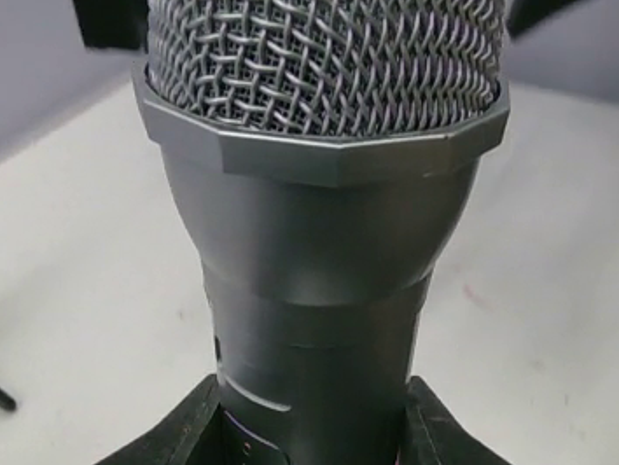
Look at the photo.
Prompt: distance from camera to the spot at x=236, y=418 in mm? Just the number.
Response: 116

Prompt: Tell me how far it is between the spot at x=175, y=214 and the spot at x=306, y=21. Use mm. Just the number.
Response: 614

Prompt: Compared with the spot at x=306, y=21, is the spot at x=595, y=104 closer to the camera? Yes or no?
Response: No

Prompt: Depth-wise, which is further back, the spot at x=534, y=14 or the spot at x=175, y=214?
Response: spot at x=175, y=214

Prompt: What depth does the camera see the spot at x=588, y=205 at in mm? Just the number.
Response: 623

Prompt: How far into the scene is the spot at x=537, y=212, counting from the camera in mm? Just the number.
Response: 622

